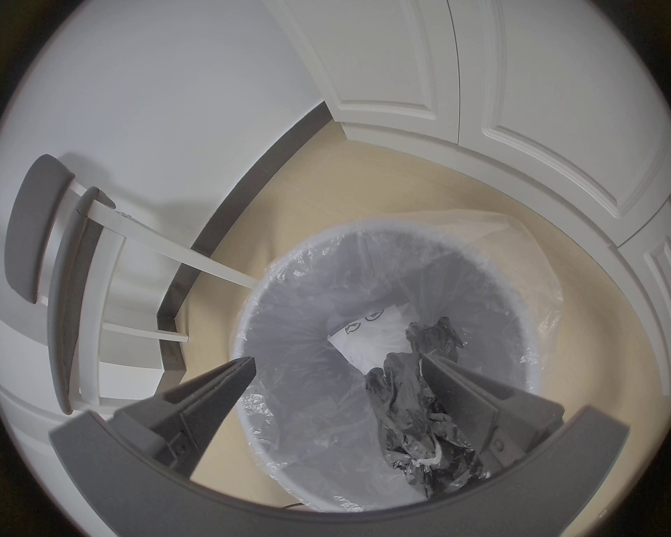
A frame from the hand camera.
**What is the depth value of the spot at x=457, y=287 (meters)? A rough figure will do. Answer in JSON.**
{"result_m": 0.12}

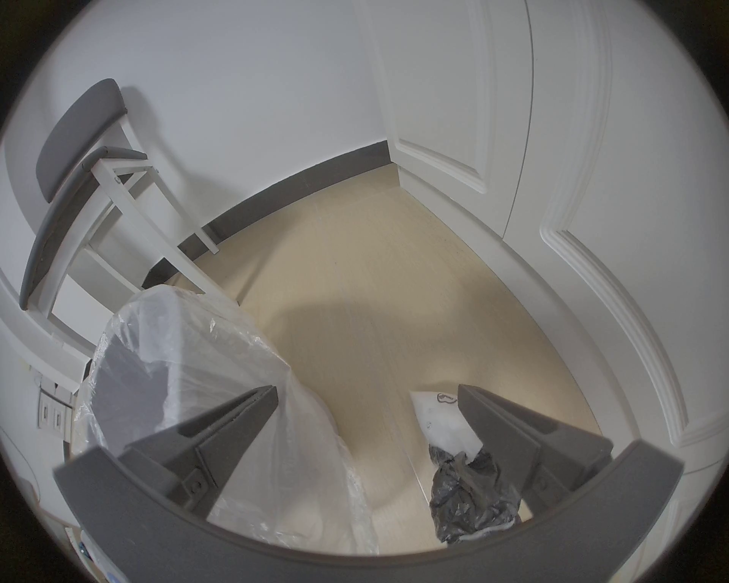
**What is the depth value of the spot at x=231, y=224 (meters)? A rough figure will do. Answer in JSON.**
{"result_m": 0.64}

